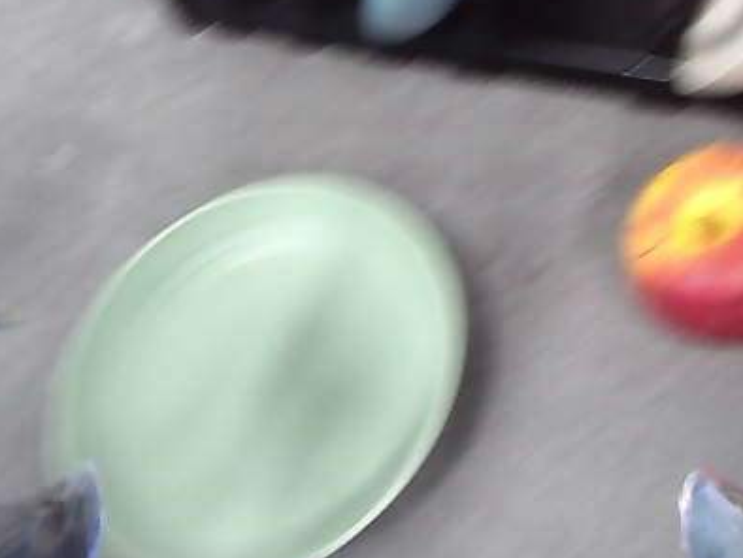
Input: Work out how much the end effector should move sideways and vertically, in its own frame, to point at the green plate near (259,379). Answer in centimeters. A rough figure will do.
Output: 7 centimeters left, then 10 centimeters down
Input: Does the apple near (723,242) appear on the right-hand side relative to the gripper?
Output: yes
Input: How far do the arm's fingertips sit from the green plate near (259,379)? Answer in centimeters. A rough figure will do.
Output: 29 centimeters
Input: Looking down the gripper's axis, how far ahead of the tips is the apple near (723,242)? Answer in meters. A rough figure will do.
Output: 0.19 meters
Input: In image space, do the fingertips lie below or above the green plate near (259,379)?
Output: below
